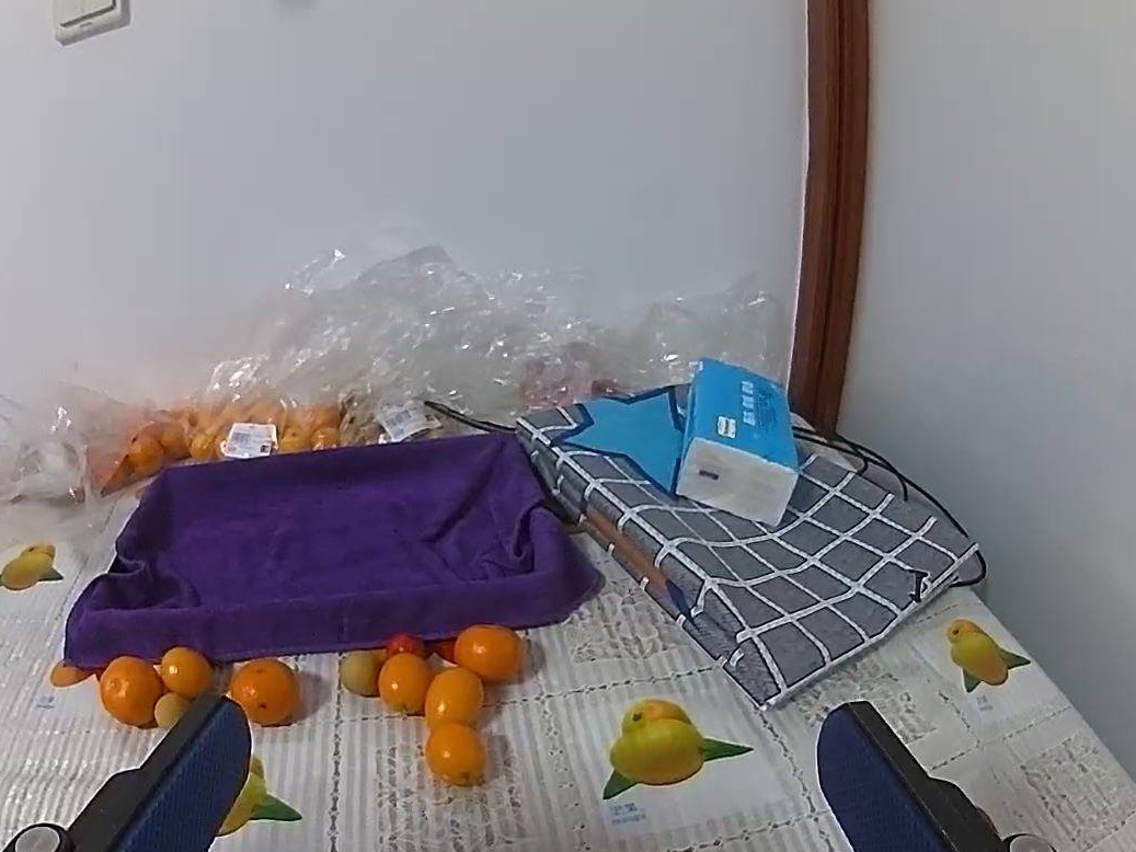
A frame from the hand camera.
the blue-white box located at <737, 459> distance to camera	48cm
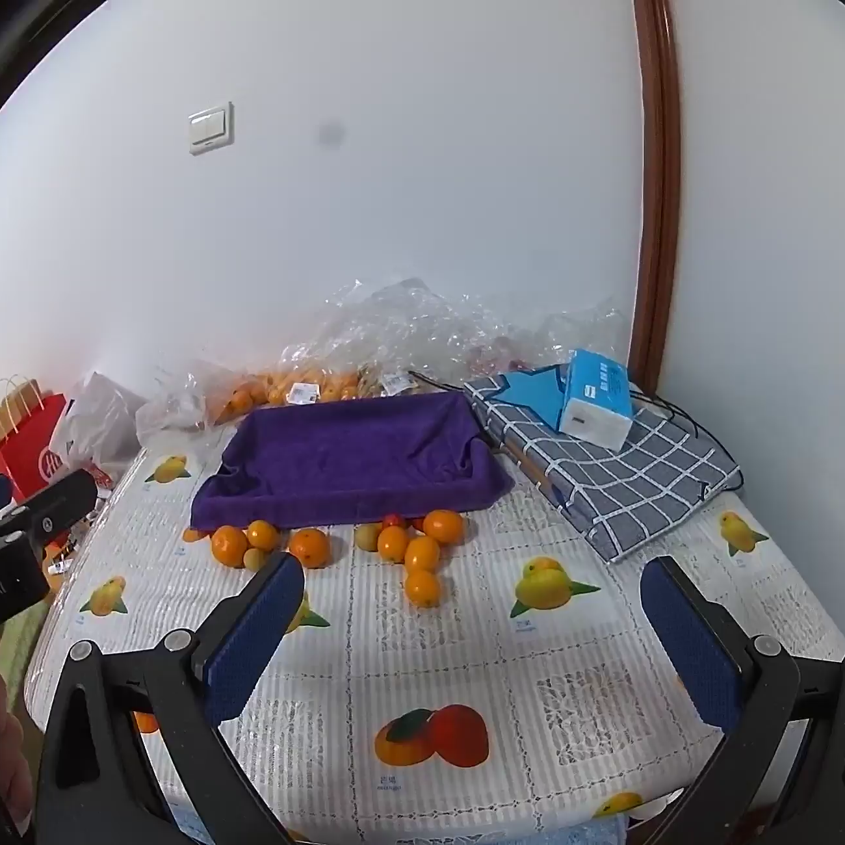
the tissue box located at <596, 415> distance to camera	48cm
